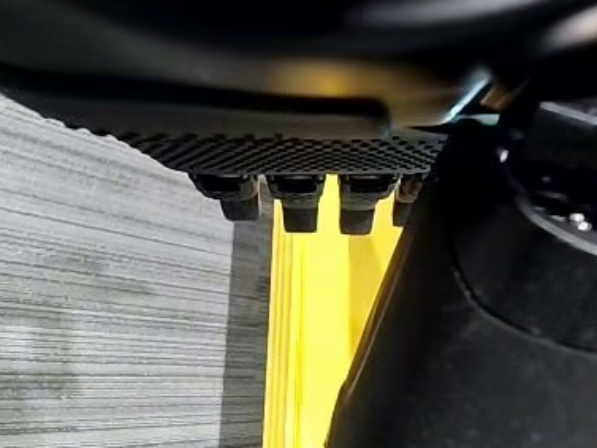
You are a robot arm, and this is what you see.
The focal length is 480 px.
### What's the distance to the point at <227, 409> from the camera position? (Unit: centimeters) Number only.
68.3

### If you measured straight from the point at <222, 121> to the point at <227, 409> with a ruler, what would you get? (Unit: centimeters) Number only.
67.9

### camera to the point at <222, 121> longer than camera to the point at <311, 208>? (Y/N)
N

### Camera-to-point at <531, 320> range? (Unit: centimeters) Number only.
5.9

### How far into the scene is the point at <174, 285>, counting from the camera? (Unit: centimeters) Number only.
67.5

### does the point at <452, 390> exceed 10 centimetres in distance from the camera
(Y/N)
N

